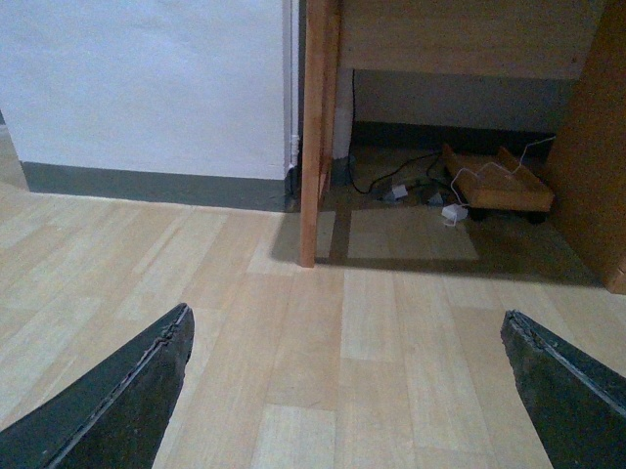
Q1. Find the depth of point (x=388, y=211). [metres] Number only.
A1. 1.276

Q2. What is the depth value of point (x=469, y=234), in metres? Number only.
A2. 1.171

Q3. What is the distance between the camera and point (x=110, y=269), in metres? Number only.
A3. 0.961

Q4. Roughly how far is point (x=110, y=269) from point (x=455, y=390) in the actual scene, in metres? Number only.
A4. 0.826

